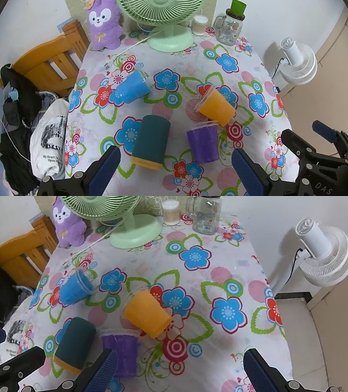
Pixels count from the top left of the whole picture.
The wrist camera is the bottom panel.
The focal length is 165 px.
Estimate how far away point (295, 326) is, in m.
1.04
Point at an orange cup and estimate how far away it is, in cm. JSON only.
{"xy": [147, 313], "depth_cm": 28.2}
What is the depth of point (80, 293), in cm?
32.9
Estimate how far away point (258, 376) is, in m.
0.09
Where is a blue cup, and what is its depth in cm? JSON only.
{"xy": [75, 289], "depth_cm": 31.9}
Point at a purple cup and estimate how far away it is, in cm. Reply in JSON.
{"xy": [121, 352], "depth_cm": 24.4}
